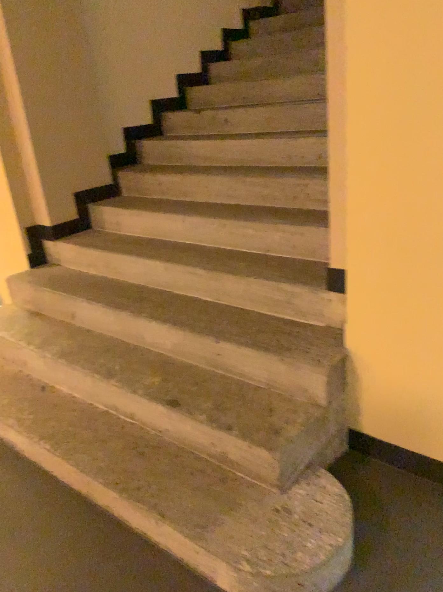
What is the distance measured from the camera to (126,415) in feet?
6.92

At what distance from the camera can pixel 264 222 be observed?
262 cm

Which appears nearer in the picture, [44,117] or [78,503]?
[78,503]

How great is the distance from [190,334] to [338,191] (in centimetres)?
85

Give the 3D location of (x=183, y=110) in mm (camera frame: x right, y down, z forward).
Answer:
(-288, -1397, 3798)

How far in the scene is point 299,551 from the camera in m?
1.45

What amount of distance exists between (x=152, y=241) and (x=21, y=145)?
98cm

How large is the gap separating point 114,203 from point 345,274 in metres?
1.90

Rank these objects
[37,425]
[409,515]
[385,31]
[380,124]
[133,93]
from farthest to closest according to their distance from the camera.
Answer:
[133,93]
[37,425]
[409,515]
[380,124]
[385,31]

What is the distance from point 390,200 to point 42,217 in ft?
7.41

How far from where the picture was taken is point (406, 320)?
5.48ft

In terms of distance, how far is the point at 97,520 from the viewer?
5.96 feet

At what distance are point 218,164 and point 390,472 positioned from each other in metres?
2.04

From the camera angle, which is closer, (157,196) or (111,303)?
(111,303)

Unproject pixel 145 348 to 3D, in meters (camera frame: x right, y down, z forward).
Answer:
(-0.35, 0.24, 2.34)

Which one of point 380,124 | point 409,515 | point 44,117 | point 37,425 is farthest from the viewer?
point 44,117

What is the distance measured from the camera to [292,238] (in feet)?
7.67

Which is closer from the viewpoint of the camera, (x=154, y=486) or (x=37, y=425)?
(x=154, y=486)

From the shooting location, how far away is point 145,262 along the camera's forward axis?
264cm

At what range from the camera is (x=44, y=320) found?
2.80m

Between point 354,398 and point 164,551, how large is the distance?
86cm

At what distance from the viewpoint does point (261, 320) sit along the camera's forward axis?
215 centimetres

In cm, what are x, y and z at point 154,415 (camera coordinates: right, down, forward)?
(-26, 46, 196)
